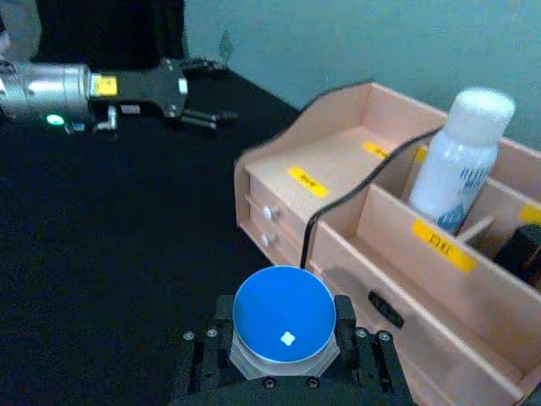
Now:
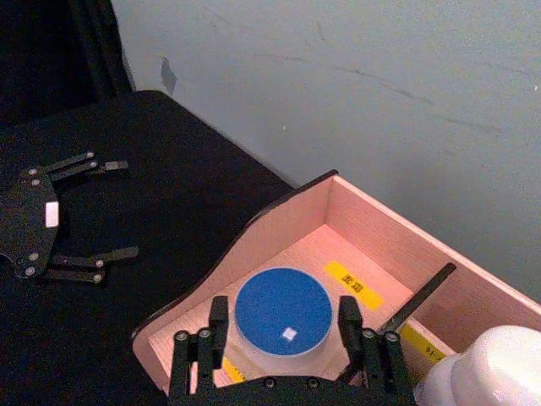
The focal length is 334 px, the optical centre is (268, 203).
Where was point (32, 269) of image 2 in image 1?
[173, 113]
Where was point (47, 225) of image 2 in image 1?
[180, 91]
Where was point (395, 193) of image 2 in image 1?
hidden
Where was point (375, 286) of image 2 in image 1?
hidden
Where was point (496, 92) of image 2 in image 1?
[488, 24]
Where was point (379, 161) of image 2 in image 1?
[403, 92]
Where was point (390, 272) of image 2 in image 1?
hidden
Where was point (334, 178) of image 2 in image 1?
[372, 85]
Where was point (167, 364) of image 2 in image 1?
[259, 178]
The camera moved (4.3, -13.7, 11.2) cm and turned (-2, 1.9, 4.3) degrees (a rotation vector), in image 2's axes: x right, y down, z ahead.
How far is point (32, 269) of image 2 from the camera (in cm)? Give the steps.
Same point in image 1: (173, 113)
Lens distortion: small
With the camera's turn undone = (173, 113) rotated by (2, -1.9, -4.3) degrees = (153, 107)
Parallax in y = 107 - 269 = -162 px
Pixels from centre = 107 - 203 = -96 px
Depth = (focal length * move down - pixels from centre * move ahead) / parallax = (334 * (-13.7) - (-96) * 11.2) / (-162) = (-4575.8 - (-1075.2)) / (-162) = -3500.6 / (-162) = 21.6 cm
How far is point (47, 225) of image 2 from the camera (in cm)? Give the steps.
Same point in image 1: (180, 91)
Lens distortion: small
With the camera's turn undone = (180, 91) rotated by (2, -1.9, -4.3) degrees = (158, 84)
Parallax in y = 84 - 225 = -141 px
Pixels from centre = 84 - 203 = -119 px
Depth = (focal length * move down - pixels from centre * move ahead) / parallax = (334 * (-13.7) - (-119) * 11.2) / (-141) = (-4575.8 - (-1332.8)) / (-141) = -3243 / (-141) = 23.0 cm
